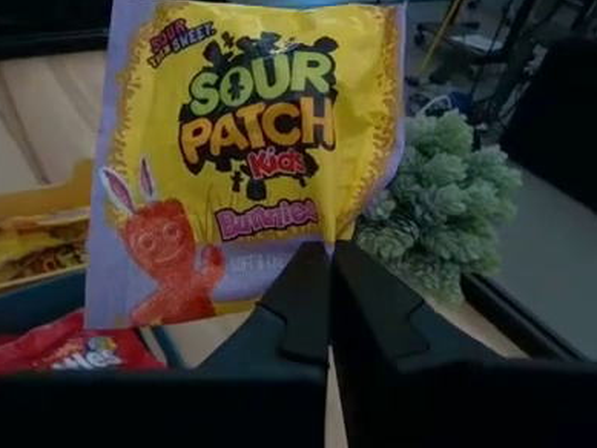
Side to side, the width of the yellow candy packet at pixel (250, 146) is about 6.9cm.
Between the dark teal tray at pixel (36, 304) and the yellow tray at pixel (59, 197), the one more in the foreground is the dark teal tray.
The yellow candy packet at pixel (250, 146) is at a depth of 11.3cm.
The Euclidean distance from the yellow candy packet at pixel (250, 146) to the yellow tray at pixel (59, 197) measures 28.3cm.
